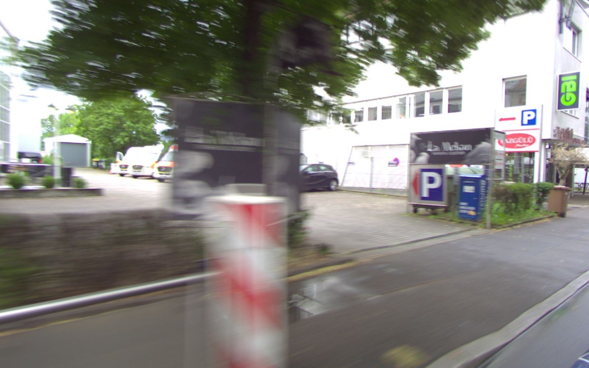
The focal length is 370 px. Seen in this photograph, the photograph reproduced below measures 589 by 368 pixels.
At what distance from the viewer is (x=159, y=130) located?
444cm

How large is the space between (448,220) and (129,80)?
8.64 meters

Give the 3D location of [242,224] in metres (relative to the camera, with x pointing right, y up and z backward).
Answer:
(-0.66, -0.50, -4.72)

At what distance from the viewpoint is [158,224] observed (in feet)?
15.0

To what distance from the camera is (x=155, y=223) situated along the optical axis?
13.3ft

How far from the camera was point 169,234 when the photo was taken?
7.31 metres

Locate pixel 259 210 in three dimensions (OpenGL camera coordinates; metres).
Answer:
(-0.50, -0.36, -5.27)

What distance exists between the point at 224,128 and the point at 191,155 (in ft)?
1.77

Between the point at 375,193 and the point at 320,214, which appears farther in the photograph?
the point at 375,193

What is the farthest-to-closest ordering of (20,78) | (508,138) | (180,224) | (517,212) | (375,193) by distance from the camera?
(375,193) > (508,138) > (517,212) > (20,78) > (180,224)

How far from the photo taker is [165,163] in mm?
4484

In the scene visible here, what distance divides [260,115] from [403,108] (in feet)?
76.5

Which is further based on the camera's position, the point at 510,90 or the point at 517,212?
the point at 510,90

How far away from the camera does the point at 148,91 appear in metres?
7.73

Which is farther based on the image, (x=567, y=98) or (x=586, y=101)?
(x=586, y=101)

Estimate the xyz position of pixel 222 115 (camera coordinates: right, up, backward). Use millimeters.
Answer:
(-896, 825, -4598)

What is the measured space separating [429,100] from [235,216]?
21.7 m

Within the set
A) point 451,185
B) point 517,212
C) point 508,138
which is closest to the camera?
point 517,212

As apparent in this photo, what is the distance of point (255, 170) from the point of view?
15.5 ft

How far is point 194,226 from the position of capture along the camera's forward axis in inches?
199

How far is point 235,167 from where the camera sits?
4.66m

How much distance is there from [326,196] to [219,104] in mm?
12041

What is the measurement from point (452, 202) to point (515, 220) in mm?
1711
